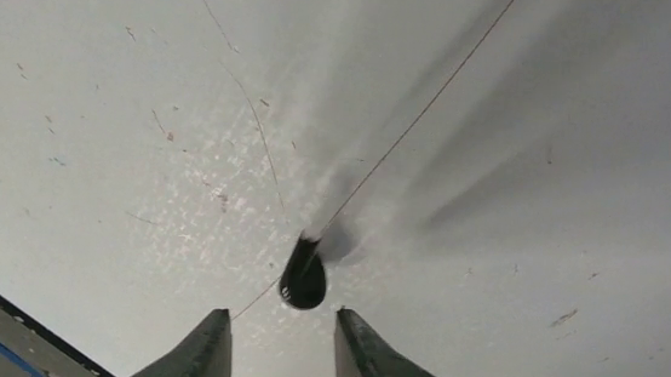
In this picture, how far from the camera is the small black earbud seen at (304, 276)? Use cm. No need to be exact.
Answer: 17
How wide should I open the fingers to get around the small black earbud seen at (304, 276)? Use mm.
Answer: 14
